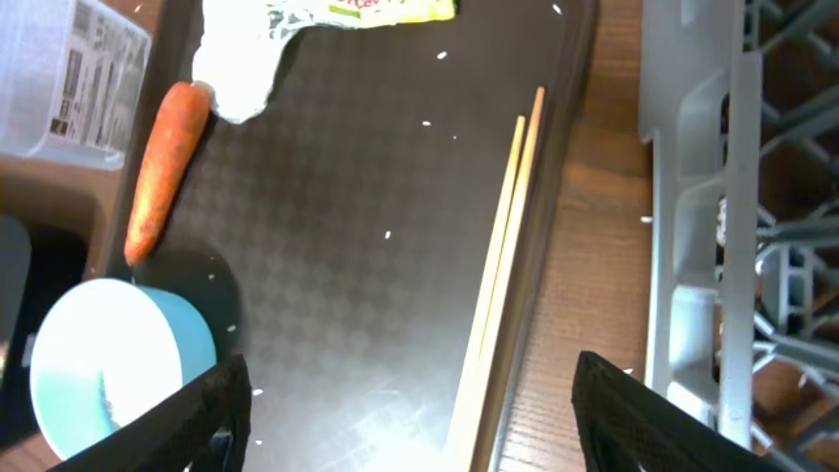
Compute the real length of the carrot.
Answer: about 13.2 cm
